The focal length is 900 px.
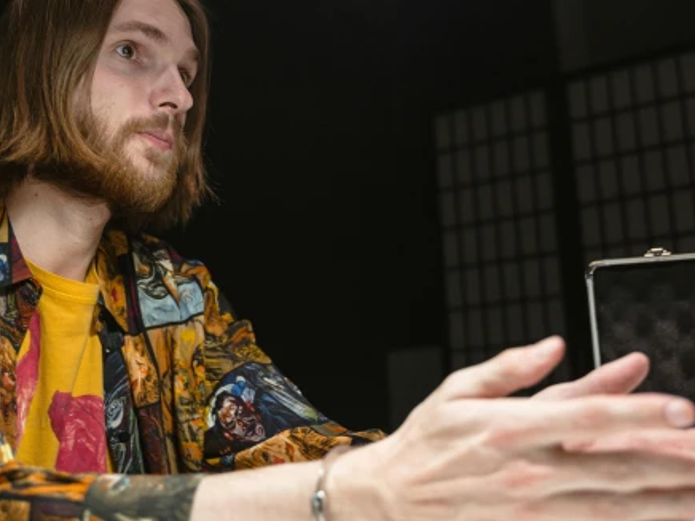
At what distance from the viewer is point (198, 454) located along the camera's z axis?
1.40 metres

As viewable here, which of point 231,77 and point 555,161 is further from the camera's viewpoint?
point 555,161

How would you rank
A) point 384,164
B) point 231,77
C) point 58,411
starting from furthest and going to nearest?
point 384,164, point 231,77, point 58,411

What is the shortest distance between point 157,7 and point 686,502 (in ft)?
3.98

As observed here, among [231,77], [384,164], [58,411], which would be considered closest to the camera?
[58,411]

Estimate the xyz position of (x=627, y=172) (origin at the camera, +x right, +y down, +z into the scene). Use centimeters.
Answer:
(80, -25, 261)

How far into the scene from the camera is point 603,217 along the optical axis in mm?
2552

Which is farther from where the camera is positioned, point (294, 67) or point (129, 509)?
point (294, 67)

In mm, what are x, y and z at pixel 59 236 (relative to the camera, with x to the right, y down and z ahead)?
(-434, -36, 1347)

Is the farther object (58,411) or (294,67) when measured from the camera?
(294,67)

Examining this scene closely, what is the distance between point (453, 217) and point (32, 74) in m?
1.67

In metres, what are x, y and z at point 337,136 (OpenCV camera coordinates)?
(-0.03, -0.33, 2.38)

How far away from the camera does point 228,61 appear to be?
2153mm

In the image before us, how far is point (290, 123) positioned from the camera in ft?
7.49

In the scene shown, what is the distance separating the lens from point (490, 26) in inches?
103

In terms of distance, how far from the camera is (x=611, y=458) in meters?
0.58

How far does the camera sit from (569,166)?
8.80 ft

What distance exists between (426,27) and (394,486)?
215 centimetres

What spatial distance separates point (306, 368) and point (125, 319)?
0.83 metres

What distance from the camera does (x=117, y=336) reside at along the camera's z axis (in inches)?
54.5

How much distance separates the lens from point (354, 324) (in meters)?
2.33

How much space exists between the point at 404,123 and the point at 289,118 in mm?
502

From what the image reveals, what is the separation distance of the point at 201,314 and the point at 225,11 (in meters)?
0.96
